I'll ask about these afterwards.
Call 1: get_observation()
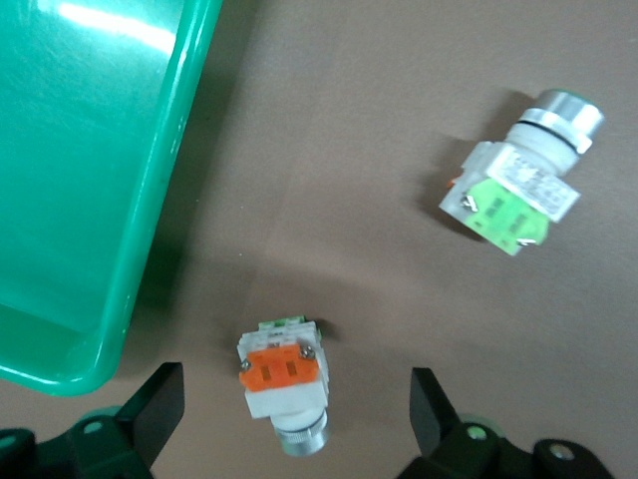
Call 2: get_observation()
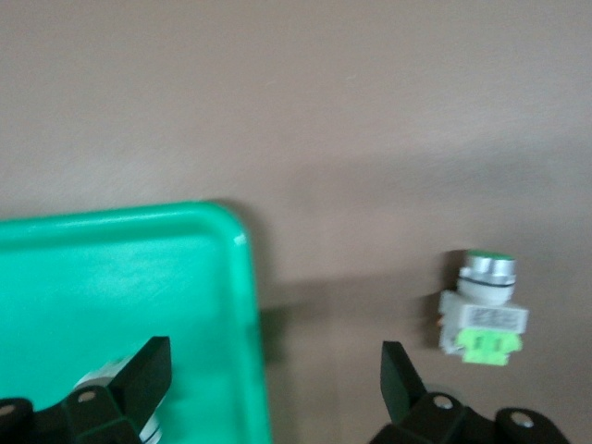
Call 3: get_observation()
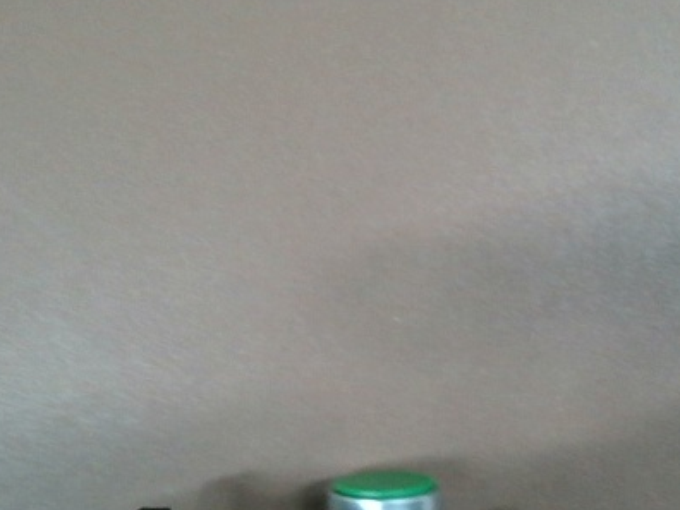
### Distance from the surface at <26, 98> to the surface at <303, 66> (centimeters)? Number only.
7.0

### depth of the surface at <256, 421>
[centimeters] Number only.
16.7

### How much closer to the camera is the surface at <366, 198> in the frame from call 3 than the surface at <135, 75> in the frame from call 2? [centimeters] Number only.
4.0

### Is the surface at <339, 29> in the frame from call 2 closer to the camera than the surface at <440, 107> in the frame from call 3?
No.

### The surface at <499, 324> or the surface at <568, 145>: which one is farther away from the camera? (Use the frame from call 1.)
surface at <499, 324>

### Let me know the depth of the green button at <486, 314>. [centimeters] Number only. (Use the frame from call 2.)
20.0

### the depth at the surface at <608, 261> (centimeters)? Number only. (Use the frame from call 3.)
16.7

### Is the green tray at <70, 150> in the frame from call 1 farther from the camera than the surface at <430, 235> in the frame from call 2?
No.

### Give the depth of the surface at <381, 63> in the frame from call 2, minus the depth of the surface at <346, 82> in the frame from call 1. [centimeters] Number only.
4.6

